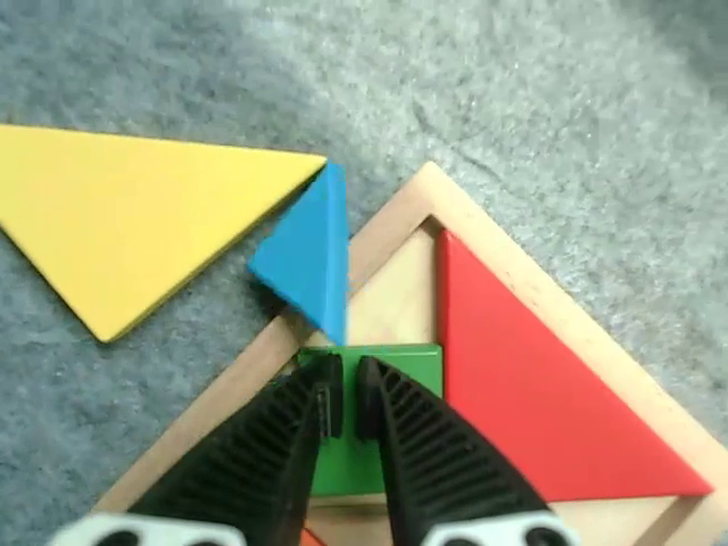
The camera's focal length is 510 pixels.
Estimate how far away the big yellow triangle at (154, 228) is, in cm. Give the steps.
True size: about 4.1 cm
Opposite edges: (146, 316), (163, 140)
Apparent size = sqrt((163 - 146)^2 + (316 - 140)^2) = 177 px
Depth = focal length * true size / apparent size = 510 * 4.1 / 177 = 11.8 cm
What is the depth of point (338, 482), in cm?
12.2
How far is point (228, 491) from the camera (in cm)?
7.9
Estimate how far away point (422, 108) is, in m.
0.13
